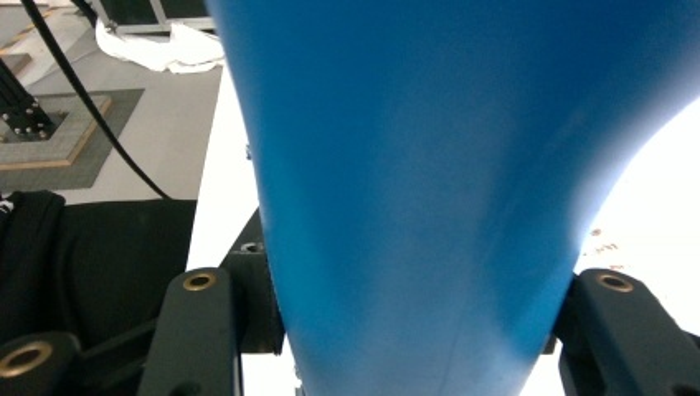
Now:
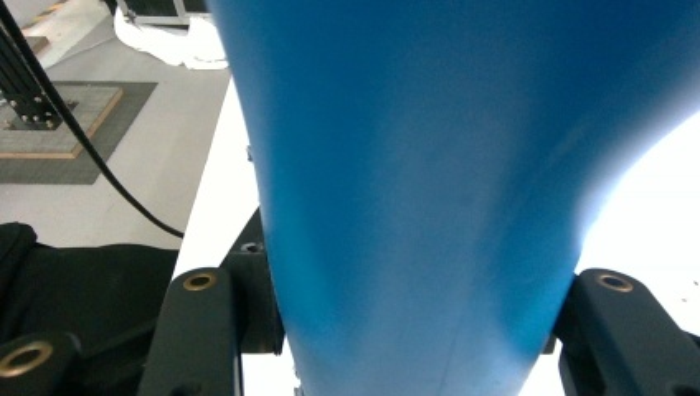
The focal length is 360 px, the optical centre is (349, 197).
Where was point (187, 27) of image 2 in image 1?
[168, 33]
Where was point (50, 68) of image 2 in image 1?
[36, 83]
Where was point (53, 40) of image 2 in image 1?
[36, 56]
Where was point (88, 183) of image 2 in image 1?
[86, 187]
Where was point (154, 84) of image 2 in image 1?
[141, 91]
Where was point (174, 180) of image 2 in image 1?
[170, 178]
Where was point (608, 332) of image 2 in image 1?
on the gripper
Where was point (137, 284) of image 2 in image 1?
[162, 224]
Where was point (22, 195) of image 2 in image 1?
hidden
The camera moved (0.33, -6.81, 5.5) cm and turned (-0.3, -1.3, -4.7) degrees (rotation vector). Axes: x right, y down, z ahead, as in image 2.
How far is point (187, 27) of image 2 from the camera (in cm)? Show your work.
Match in image 1: (168, 33)
Lens distortion: small
With the camera's turn undone = (168, 33) rotated by (0.3, 1.3, 4.7) degrees = (192, 19)
Shift in y = 19 − 27 = -8 px, too small to triangulate
Depth ≈ 185.2 cm
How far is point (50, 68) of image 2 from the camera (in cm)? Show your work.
Match in image 1: (36, 83)
Lens distortion: small
With the camera's turn undone = (36, 83) rotated by (0.3, 1.3, 4.7) degrees = (60, 59)
Shift in x = 60 − 50 = 10 px
Pixels from centre = 60 − 349 = -289 px
Depth = (focal length × move right − pixels from centre × move ahead) / shift = (360 × 0.33 − (-289) × 5.5) / 10 = (118.8 − (-1589.5)) / 10 = 1708.3 / 10 = 170.8 cm
